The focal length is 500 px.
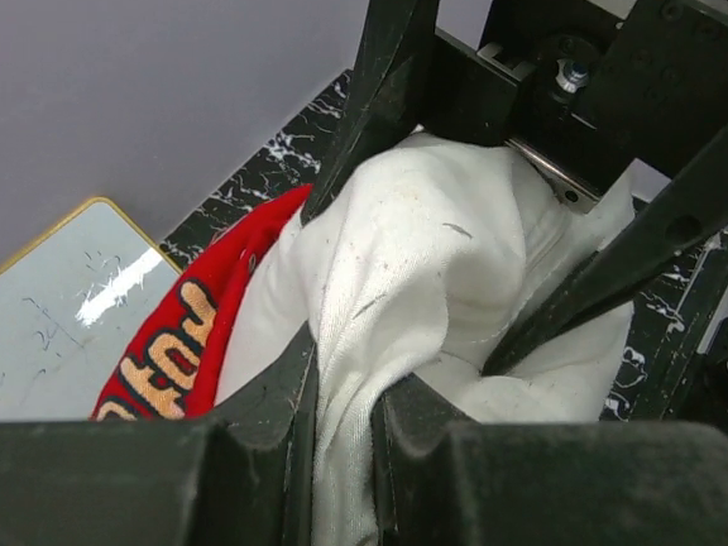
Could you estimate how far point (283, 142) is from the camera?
88.3cm

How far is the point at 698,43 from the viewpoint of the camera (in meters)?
0.134

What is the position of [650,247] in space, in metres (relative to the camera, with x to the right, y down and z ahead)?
(0.086, -0.008, 0.150)

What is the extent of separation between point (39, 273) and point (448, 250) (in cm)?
65.2

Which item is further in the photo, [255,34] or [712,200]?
[255,34]

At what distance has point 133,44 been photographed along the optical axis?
592 millimetres

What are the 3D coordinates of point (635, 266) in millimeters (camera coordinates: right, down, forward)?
(83, -2, 153)

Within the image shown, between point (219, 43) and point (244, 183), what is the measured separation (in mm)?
226

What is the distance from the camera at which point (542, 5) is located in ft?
0.541

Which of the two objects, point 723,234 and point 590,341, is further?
point 723,234

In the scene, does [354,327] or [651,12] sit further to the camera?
[651,12]

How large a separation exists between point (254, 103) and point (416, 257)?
2.559 feet

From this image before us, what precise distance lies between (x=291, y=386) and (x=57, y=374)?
639 mm

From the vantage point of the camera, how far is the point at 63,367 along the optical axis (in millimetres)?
607

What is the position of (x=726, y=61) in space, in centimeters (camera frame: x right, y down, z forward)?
(9.7, -5.7, 13.3)

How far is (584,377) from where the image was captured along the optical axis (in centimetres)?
16.3

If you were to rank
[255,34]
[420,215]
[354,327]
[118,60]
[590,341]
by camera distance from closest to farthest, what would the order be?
[354,327] < [420,215] < [590,341] < [118,60] < [255,34]

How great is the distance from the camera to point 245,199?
2.690 feet

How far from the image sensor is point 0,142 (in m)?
0.525

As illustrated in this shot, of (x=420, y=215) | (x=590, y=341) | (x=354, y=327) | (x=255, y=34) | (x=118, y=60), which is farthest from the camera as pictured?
(x=255, y=34)

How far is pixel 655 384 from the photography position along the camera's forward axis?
2.152 feet

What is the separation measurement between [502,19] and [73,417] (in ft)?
2.133

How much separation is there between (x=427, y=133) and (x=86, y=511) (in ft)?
0.679
